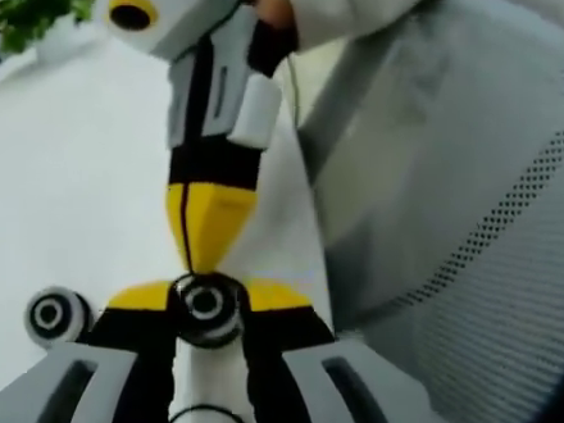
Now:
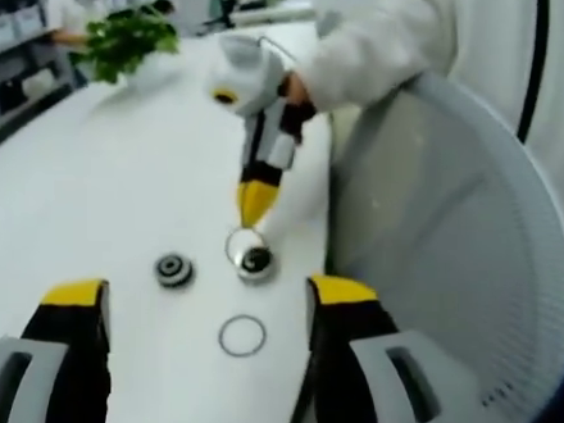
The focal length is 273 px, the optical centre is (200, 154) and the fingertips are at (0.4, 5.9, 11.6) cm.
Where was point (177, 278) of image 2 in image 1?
[64, 341]
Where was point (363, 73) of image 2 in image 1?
out of view
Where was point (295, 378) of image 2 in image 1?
out of view
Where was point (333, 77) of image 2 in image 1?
out of view
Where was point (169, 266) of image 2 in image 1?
[49, 315]
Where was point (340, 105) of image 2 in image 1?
[333, 35]
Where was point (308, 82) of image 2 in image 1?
out of view
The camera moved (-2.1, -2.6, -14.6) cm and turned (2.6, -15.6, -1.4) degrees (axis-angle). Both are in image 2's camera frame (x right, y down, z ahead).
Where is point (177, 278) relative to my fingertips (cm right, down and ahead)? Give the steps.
Match in image 1: (64, 341)
Lens distortion: too large to triangulate
Depth by eye ≈ 26.5 cm
Right of the camera ≈ -2.4 cm
Down from the camera ≈ 13.0 cm
Offset = (right, down, depth) − fingertips = (-2.4, 13.0, 26.5) − (0.4, 5.9, 11.6) = (-2.8, 7.1, 14.9) cm
Would the fingertips close on that exact spot? no
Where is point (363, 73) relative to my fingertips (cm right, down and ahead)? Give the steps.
Match in image 1: out of view, so can't triangulate
Depth by eye ≈ 24.9 cm
Right of the camera ≈ 17.7 cm
Down from the camera ≈ -8.8 cm
Offset = (right, down, depth) − fingertips = (17.7, -8.8, 24.9) − (0.4, 5.9, 11.6) = (17.3, -14.7, 13.3) cm
Would the fingertips close on that exact spot? no
